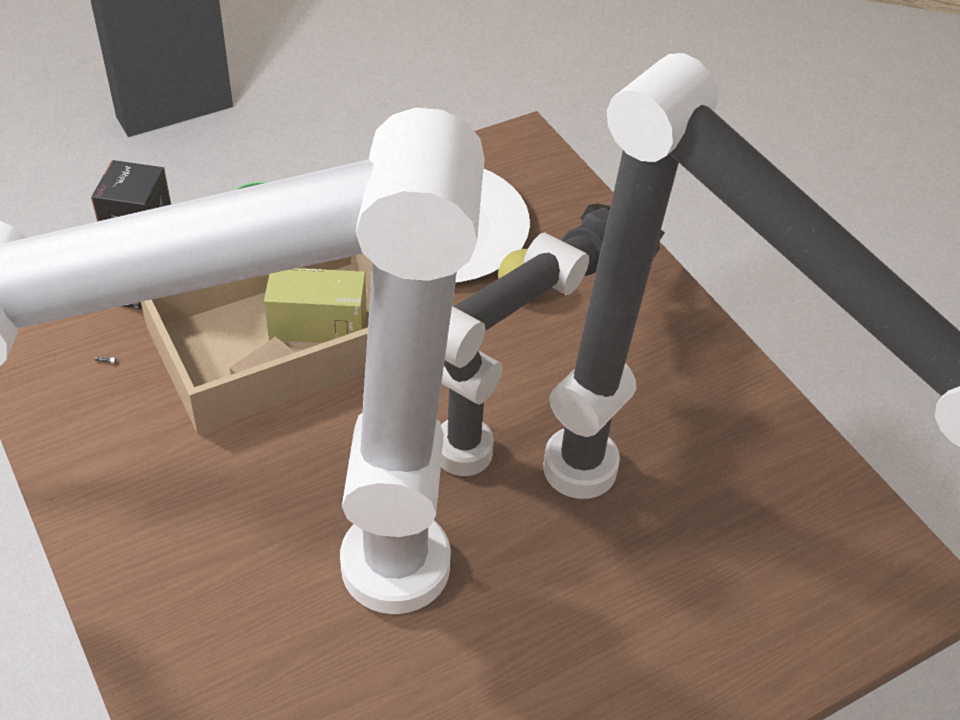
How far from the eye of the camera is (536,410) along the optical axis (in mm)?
1573

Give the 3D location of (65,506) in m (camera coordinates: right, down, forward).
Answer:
(-0.485, 0.171, 1.446)

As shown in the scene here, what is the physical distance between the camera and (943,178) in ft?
11.012

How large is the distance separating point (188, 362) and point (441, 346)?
605mm

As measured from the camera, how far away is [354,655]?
1335 mm

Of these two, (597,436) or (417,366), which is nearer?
(417,366)

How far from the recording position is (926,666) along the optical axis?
93.51 inches

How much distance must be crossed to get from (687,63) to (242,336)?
77.5 cm

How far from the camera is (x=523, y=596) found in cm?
139.3

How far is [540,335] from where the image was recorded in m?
1.660

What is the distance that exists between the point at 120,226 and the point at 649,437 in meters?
0.771

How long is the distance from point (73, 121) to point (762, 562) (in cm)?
255.5

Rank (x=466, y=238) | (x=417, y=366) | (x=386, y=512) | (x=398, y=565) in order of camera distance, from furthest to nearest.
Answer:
(x=398, y=565)
(x=386, y=512)
(x=417, y=366)
(x=466, y=238)

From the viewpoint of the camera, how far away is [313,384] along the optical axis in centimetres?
156.5

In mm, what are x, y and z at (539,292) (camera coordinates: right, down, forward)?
(68, -77, 1409)

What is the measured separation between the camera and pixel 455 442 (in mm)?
1475

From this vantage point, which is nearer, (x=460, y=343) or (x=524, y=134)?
(x=460, y=343)
